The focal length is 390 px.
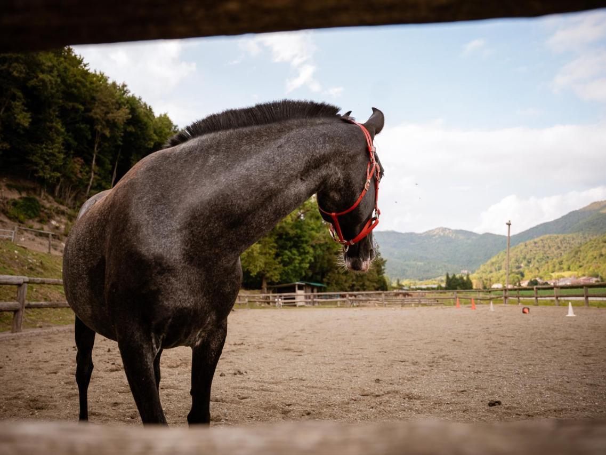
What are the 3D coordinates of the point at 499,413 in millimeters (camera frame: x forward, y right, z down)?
(4118, 2032, 1924)

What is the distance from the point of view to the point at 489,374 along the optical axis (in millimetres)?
5994

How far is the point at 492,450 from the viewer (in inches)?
18.6

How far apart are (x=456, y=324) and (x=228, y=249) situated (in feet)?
45.5

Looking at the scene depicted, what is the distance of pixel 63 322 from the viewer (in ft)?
43.3

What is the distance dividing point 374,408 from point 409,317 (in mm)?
15516

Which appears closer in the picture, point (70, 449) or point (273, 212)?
point (70, 449)

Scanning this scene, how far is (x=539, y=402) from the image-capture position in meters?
4.46

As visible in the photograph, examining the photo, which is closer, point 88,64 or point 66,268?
point 66,268

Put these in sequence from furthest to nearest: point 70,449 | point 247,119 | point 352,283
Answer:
point 352,283, point 247,119, point 70,449

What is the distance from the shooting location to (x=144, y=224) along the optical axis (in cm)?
234

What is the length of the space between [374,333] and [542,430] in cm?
1202

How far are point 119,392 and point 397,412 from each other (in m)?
3.52

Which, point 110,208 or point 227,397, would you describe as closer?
point 110,208

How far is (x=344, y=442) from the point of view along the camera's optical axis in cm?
52

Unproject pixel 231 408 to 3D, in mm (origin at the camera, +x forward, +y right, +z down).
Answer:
(4502, -824, 2065)

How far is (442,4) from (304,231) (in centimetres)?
4287

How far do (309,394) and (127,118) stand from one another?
45.0 meters

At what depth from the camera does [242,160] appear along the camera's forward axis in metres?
2.59

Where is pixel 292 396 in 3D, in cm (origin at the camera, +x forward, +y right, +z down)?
(497, -14, 213)

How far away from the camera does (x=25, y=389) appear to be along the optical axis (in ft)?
16.9

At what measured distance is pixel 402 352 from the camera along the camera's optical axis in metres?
8.27

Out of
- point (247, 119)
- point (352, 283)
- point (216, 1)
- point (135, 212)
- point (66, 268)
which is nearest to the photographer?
point (216, 1)
